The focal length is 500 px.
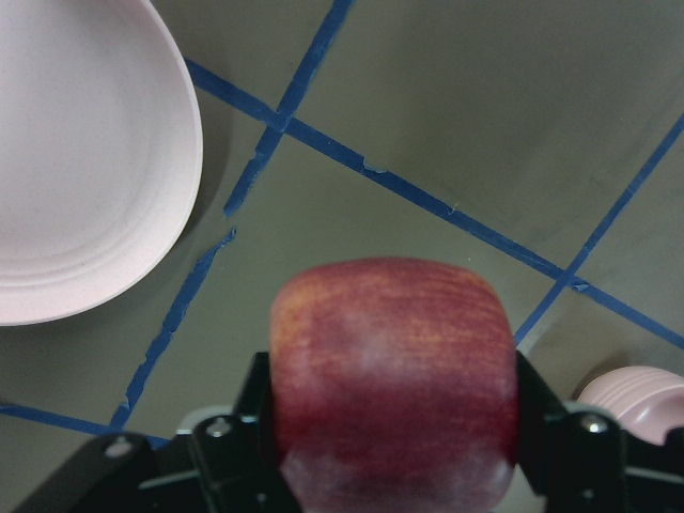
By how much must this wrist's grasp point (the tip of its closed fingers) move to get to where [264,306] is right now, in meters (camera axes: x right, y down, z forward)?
(-0.067, -0.005, 0.164)

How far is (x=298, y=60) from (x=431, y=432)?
20.9 centimetres

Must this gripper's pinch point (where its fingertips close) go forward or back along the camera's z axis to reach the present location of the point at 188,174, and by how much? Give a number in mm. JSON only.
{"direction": "forward", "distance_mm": 92}

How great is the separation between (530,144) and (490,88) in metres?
0.049

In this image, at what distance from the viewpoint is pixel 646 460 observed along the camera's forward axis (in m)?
0.103

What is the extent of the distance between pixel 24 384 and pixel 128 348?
2.56 inches

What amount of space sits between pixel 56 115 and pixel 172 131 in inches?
2.21

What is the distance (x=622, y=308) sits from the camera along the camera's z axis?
1.335ft

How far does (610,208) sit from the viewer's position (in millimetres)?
359

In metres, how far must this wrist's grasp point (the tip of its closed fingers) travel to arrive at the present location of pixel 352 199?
0.164

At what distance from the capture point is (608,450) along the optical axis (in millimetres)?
98

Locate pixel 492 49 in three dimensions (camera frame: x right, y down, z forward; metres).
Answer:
(0.081, -0.118, 0.287)

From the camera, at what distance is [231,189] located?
28.5 cm

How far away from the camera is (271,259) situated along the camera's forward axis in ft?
1.016

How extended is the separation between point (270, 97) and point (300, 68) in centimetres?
2.2

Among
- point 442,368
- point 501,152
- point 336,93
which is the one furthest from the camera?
point 501,152

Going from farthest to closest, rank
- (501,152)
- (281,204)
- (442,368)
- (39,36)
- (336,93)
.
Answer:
(501,152), (281,204), (336,93), (39,36), (442,368)

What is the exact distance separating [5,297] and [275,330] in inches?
7.91

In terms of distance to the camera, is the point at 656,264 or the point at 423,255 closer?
the point at 423,255

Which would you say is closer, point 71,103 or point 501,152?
point 71,103

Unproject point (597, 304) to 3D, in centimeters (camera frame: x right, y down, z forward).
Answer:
(19.7, 3.9, 39.8)

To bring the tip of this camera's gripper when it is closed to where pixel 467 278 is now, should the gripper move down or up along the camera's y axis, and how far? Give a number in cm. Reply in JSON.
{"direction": "up", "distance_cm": 3.2}

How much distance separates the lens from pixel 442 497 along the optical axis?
0.124 meters

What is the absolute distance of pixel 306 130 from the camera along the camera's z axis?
0.281m

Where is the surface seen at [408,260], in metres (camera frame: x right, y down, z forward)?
(0.018, 0.002, 0.153)

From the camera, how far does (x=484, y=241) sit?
0.343 m

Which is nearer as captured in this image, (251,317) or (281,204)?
(281,204)
